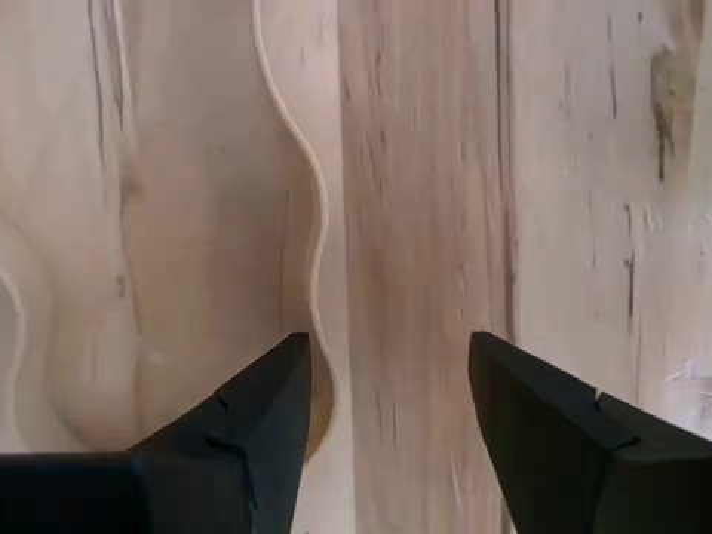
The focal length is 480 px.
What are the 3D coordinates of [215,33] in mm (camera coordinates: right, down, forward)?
(-30, -50, 102)

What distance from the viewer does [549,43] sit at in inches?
4.39

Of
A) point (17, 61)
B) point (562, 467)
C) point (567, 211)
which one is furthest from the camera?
point (567, 211)

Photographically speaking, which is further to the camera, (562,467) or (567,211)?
(567,211)

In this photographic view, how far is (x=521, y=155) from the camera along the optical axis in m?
0.12

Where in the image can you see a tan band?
(321, 193)

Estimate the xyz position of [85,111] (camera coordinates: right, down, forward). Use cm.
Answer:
(-5.8, -3.3, 10.2)

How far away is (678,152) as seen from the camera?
12.1 cm

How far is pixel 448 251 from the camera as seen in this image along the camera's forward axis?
0.12 meters

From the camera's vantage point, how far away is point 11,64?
3.89 inches

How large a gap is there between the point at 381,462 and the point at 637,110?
0.362ft

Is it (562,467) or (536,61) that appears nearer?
(562,467)

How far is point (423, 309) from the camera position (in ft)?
0.40

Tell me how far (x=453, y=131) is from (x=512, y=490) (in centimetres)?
7.7

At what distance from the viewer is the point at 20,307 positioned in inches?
4.01

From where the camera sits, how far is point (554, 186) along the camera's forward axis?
0.12 m

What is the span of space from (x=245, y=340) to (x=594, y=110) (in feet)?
0.33

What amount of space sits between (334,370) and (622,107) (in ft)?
0.31
